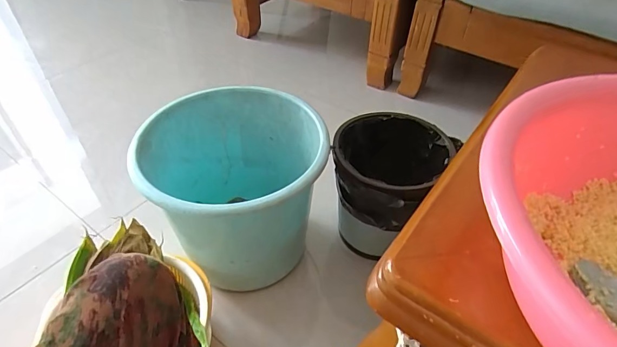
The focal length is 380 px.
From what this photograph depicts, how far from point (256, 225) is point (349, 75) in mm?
868

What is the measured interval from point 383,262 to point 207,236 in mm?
402

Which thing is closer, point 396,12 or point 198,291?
point 198,291

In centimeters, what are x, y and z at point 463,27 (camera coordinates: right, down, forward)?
(41.4, -39.0, 102.0)

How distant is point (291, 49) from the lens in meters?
1.63

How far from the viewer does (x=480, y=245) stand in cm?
34.1

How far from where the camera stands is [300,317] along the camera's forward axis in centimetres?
80.8

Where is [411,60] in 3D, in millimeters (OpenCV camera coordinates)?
(326, -358, 1206)

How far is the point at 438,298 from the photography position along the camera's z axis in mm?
314

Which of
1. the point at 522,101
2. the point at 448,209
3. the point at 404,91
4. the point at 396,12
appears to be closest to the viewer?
the point at 522,101

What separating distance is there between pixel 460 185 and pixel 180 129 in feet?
1.86

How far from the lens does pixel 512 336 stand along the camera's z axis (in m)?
0.28

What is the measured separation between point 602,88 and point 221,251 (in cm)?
58.5

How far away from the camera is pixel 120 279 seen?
365mm

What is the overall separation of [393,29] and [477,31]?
0.27m

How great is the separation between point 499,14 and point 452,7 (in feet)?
0.39

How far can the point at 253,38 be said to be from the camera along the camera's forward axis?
1.66m

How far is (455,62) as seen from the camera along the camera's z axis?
4.463 ft

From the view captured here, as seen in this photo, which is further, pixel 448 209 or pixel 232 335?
pixel 232 335

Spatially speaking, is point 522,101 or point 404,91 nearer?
point 522,101

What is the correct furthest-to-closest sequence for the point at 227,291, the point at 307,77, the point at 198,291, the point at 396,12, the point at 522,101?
the point at 307,77 > the point at 396,12 > the point at 227,291 > the point at 198,291 > the point at 522,101

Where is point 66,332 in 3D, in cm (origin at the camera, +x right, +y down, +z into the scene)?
(-21.0, 13.8, 33.2)

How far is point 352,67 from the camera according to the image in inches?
55.16
